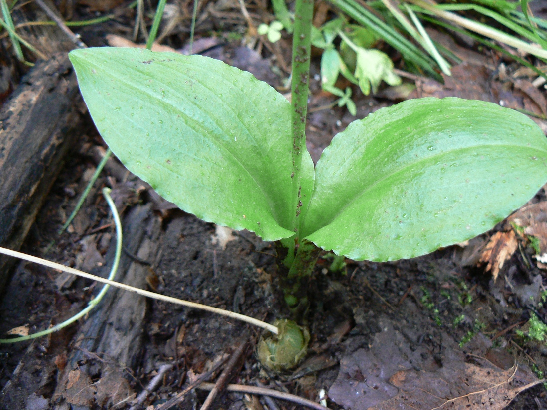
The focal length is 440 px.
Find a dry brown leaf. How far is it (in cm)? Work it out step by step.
Location: (130, 44)
Endpoints: (106, 39), (176, 51)
Apparent size = √((176 - 106)² + (51 - 39)²) = 71 px
True size ≈ 4.0 cm
Distance from the camera = focal length · true size / apparent size = 440 · 4.0 / 71 = 24.8 cm
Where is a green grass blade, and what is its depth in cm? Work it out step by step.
Location: (86, 189)
Endpoints: (60, 233), (110, 150)
Apparent size = √((110 - 60)² + (233 - 150)²) = 97 px
True size ≈ 4.4 cm
Distance from the camera = focal length · true size / apparent size = 440 · 4.4 / 97 = 20.0 cm
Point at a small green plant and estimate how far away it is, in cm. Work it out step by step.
Location: (351, 60)
Endpoints: (323, 26), (376, 90)
Apparent size = √((376 - 323)² + (90 - 26)²) = 83 px
True size ≈ 4.5 cm
Distance from the camera = focal length · true size / apparent size = 440 · 4.5 / 83 = 23.9 cm
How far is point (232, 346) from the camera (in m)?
0.17
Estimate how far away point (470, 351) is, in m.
0.16
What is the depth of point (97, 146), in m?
0.22
